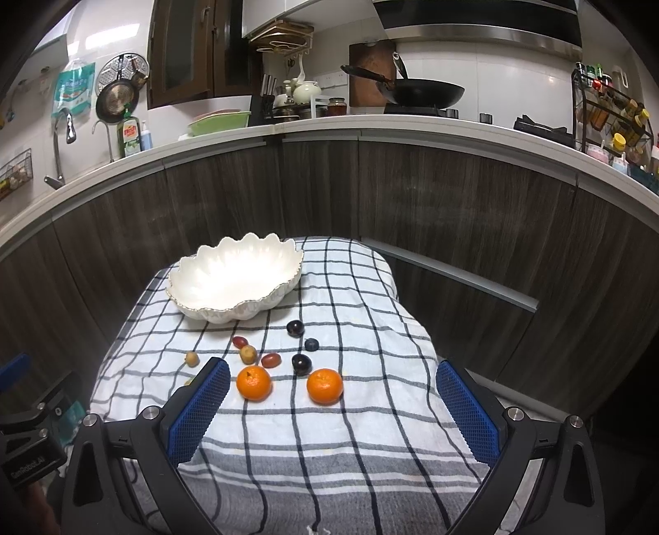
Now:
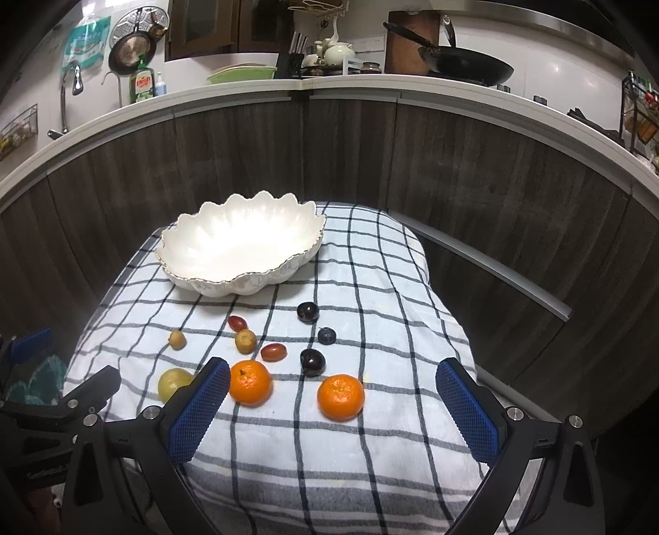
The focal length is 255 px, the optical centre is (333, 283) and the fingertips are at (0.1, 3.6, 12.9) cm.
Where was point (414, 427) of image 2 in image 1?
[384, 403]
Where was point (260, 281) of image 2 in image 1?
[255, 307]
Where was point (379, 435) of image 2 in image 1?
[357, 412]
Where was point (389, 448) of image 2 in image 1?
[365, 421]
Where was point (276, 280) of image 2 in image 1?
[267, 306]
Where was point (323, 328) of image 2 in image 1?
[308, 339]
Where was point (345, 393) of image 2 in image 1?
[326, 381]
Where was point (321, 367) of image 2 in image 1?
[308, 367]
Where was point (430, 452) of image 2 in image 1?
[399, 421]
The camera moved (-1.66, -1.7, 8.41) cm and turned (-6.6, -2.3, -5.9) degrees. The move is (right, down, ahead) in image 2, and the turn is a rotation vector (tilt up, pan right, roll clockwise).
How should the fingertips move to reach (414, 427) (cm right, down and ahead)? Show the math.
Match in image 1: (384, 403)
Lens distortion: too large to triangulate
Depth by eye ≈ 19.5 cm
Right of the camera ≈ 7.4 cm
Down from the camera ≈ 13.0 cm
From the fingertips = (right, down, depth) - fingertips = (7.4, 13.0, 19.5) - (0.1, 3.6, 12.9) = (7.3, 9.4, 6.6) cm
Between the fingers? no
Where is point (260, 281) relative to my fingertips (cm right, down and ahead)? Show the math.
Match in image 1: (255, 307)
Lens distortion: small
With the camera's turn undone = (255, 307) rotated by (6.6, 2.3, 5.9) degrees = (266, 270)
Shift in y = 270 - 281 = -11 px
Pixels from centre = 270 - 283 = -13 px
Depth = (focal length · move down - pixels from centre · move ahead) / shift = (255 · (-1.7) - (-13) · 8.41) / (-11) = (-433.5 - (-109.33)) / (-11) = -324.17 / (-11) = 29.5 cm
Right of the camera ≈ -8.7 cm
Down from the camera ≈ -0.3 cm
From the fingertips = (right, down, depth) - fingertips = (-8.7, -0.3, 29.5) - (0.1, 3.6, 12.9) = (-8.8, -3.9, 16.6) cm
Between the fingers? no
